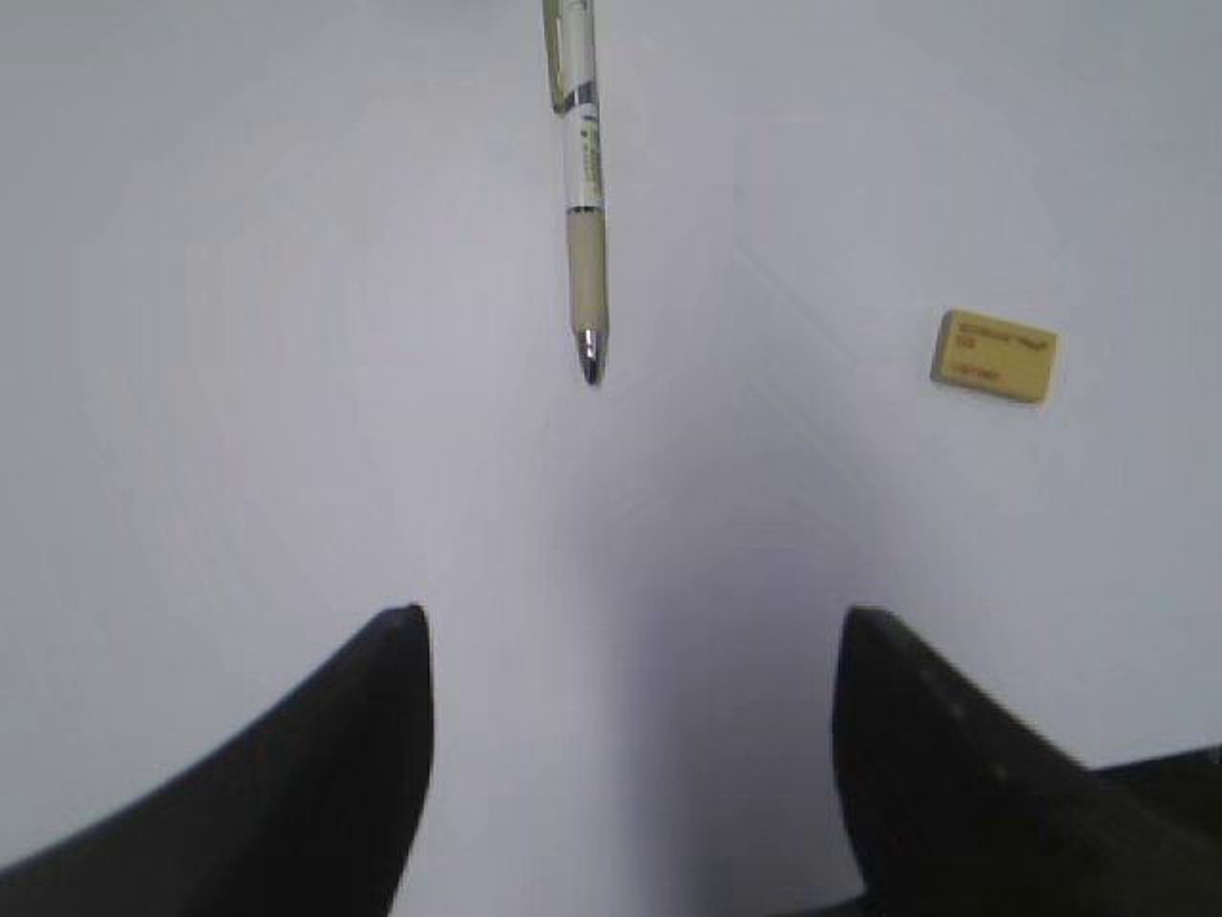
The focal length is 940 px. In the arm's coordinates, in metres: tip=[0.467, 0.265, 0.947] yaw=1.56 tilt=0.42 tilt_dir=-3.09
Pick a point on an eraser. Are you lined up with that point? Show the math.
Eraser: pixel (990, 354)
Going straight down, the gripper lands at: (636, 552)
Gap right in the picture ≈ 0.106 m
Gap up in the picture ≈ 0.061 m
Picture right, in the arm's axes = (cos(yaw), sin(yaw)) = (cos(1.56), sin(1.56)) = (0.011, 1.000)
Picture up, in the arm's axes = (-sin(yaw), cos(yaw)) = (-1.000, 0.011)
Move = gap right × picture right + gap up × picture up = 0.106 × (0.011, 1.000) + 0.061 × (-1.000, 0.011) = (-0.060, 0.107) m
New position = tip + move = (0.467, 0.265) + (-0.060, 0.107) = (0.407, 0.372) m
Distance to move = √((-0.060)² + 0.107²) = 0.123 m
Lined up (within 0.02 m)? 0.123 ≥ 0.02, so no
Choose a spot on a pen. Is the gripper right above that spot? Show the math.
Pen: pixel (587, 163)
Going straight down, the gripper lands at: (636, 552)
Gap right in the picture ≈ -0.016 m
Gap up in the picture ≈ 0.122 m
Picture right, in the arm's axes = (cos(yaw), sin(yaw)) = (cos(1.56), sin(1.56)) = (0.011, 1.000)
Picture up, in the arm's axes = (-sin(yaw), cos(yaw)) = (-1.000, 0.011)
Move = gap right × picture right + gap up × picture up = -0.016 × (0.011, 1.000) + 0.122 × (-1.000, 0.011) = (-0.122, -0.015) m
New position = tip + move = (0.467, 0.265) + (-0.122, -0.015) = (0.345, 0.250) m
Distance to move = √((-0.122)² + (-0.015)²) = 0.123 m
Lined up (within 0.02 m)? 0.123 ≥ 0.02, so no
